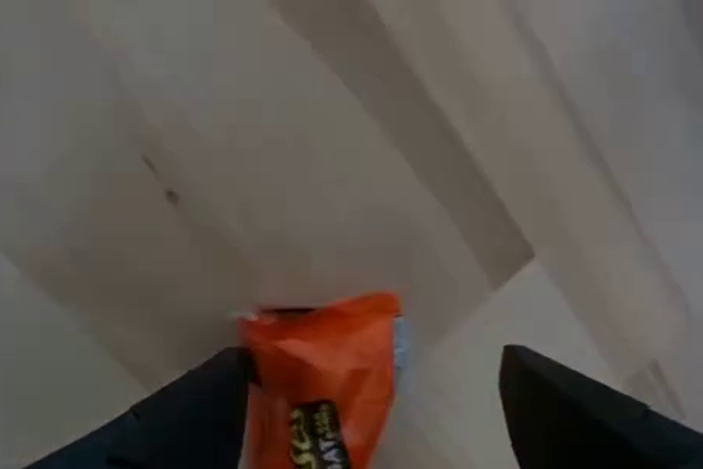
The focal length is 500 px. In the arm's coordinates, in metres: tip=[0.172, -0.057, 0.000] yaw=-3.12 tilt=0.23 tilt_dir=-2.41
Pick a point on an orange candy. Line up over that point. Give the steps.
Orange candy: at (265, 417)
Going straight down, the gripper lands at: (365, 365)
Offset right in the image ~ -0.022 m
Offset up in the image ~ -0.010 m
Image right, in the arm's axes = (cos(yaw), sin(yaw)) = (cos(-3.12), sin(-3.12)) = (-1.000, -0.022)
Image up, in the arm's axes = (-sin(yaw), cos(yaw)) = (0.022, -1.000)
Move = offset right * image right + offset up * image up = -0.022 * (-1.000, -0.022) + (-0.010) * (0.022, -1.000) = (0.022, 0.010) m
Target = tip + move = (0.172, -0.057) + (0.022, 0.010) = (0.194, -0.047) m
Distance to move = sqrt(0.022**2 + 0.010**2) = 0.024 m
Lined up already (within 0.02 m)? 0.024 >= 0.02, so no
